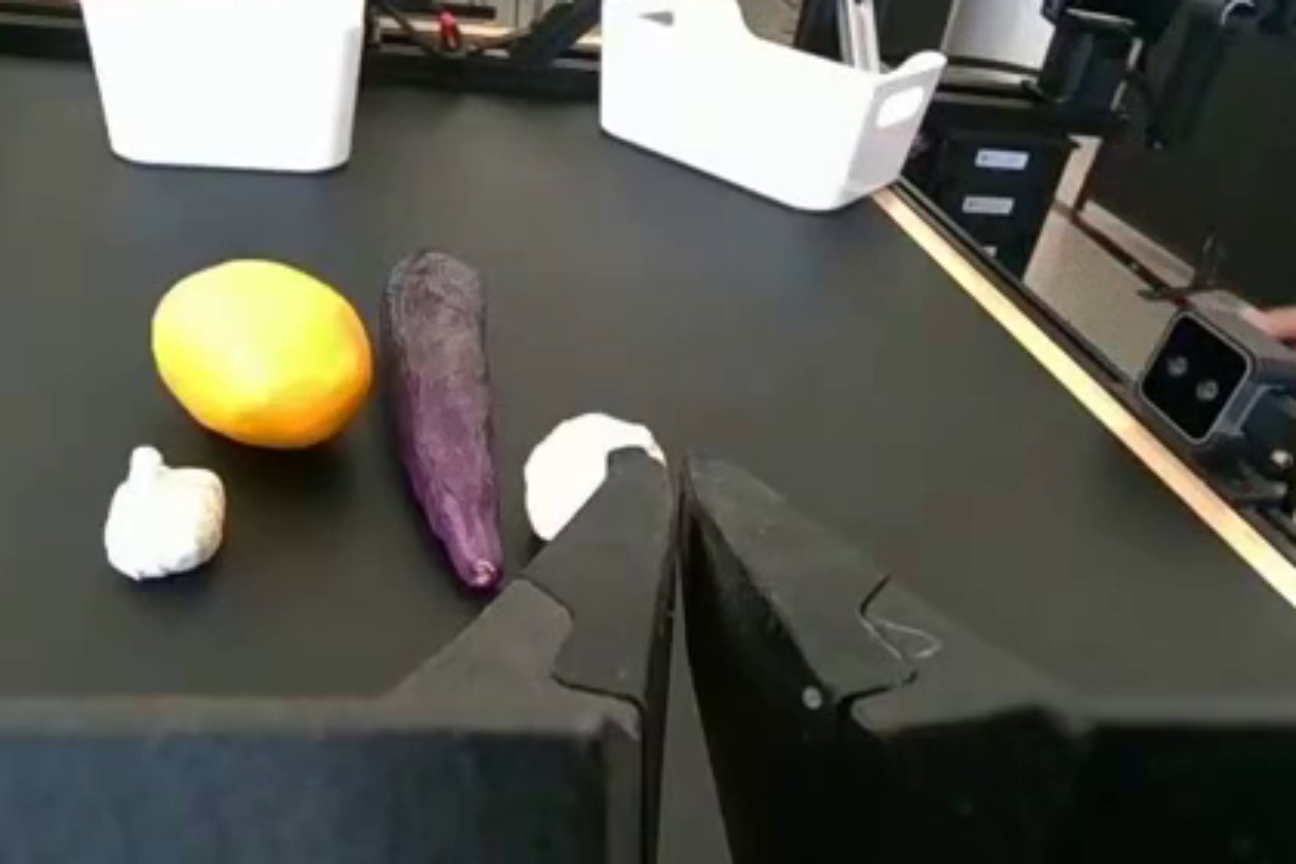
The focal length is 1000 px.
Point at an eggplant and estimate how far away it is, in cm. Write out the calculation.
Position in the image: (436, 307)
Opposite edges: (395, 424), (487, 417)
Span in pixels = sqrt((487 - 395)^2 + (424 - 417)^2) = 92 px
Real span ≈ 3.1 cm
Depth = focal length * real span / span in pixels = 1000 * 3.1 / 92 = 33.7 cm
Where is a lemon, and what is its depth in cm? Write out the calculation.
Position in the image: (257, 334)
Opposite edges: (155, 353), (368, 353)
Span in pixels = 368 - 155 = 213 px
Real span ≈ 6.8 cm
Depth = focal length * real span / span in pixels = 1000 * 6.8 / 213 = 31.9 cm
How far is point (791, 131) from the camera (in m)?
0.58
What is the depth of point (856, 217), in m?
0.60
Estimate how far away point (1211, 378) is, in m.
0.41
